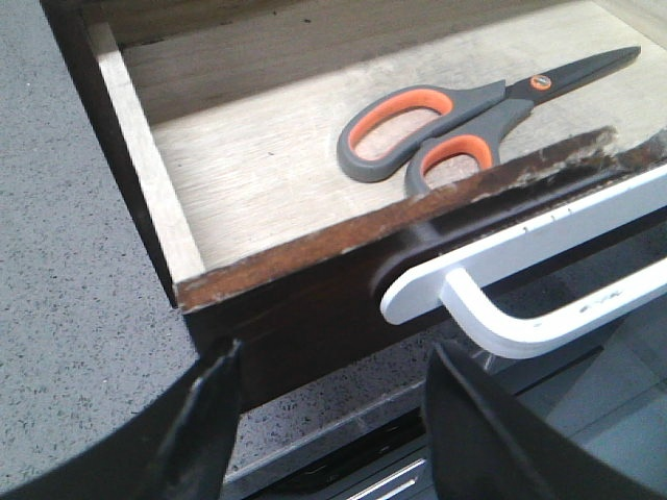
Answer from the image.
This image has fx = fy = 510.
<question>Depth reading at the surface at (631, 161)? [mm] Tell me briefly.</question>
<answer>I'd say 180 mm.</answer>
<question>Depth reading at the surface at (638, 168)? [mm] Tell me briefly.</question>
<answer>I'd say 180 mm.</answer>
<question>Depth reading at the surface at (299, 303)? [mm] Tell me briefly.</question>
<answer>I'd say 139 mm.</answer>
<question>Depth reading at the surface at (451, 464)? [mm] Tell me briefly.</question>
<answer>I'd say 96 mm.</answer>
<question>Depth reading at the surface at (300, 292)? [mm] Tell me briefly.</question>
<answer>I'd say 135 mm.</answer>
<question>Depth reading at the surface at (497, 394)? [mm] Tell me briefly.</question>
<answer>I'd say 88 mm.</answer>
